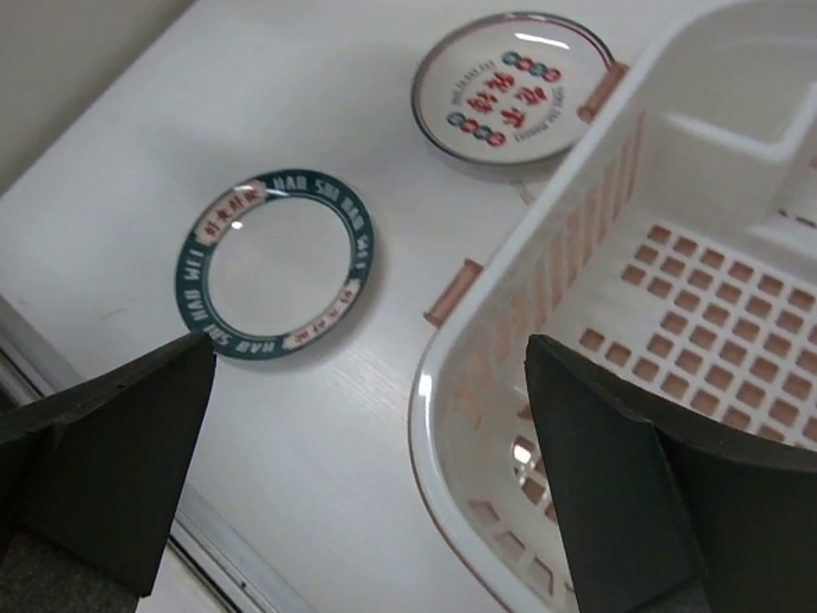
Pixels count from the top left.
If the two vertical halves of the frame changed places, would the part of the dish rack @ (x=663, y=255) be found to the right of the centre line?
no
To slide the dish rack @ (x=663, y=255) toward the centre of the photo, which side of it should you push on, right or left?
right
